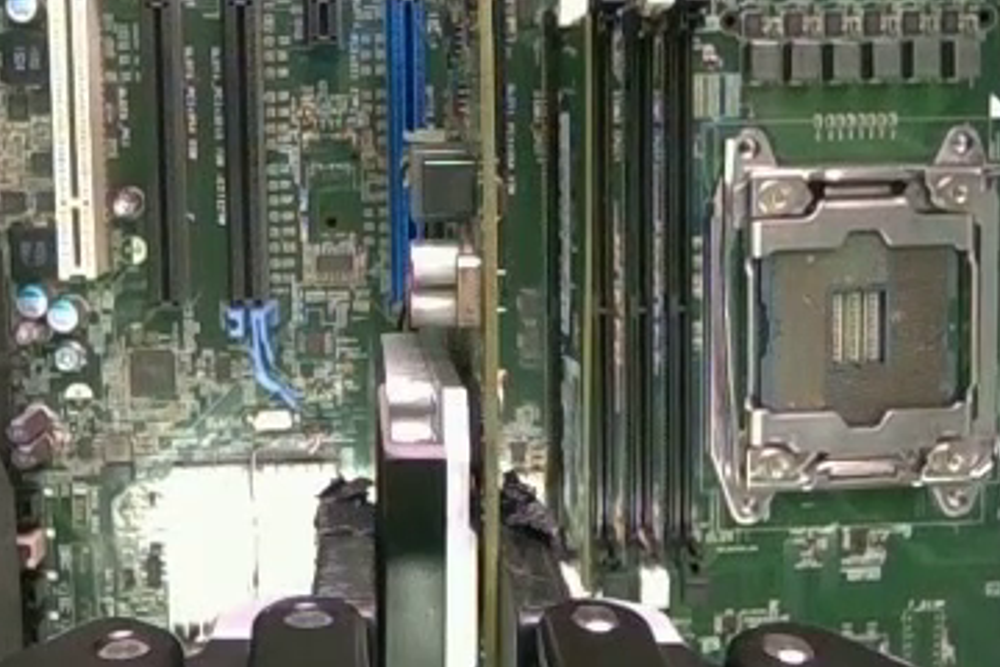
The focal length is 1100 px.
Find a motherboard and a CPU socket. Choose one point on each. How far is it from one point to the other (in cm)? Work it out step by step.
Motherboard: pixel (840, 365), depth ≈ 28.2 cm
CPU socket: pixel (854, 273), depth ≈ 28.1 cm
Gap in the image plane ≈ 2.4 cm
Depth gap = 28.2 - 28.1 = 0.1 cm
Total distance = √(gap in the image plane² + depth gap²) = √(2.4² + 0.1²) = 2.4 cm
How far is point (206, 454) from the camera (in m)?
0.283
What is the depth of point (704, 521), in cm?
28.7
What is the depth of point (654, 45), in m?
0.275
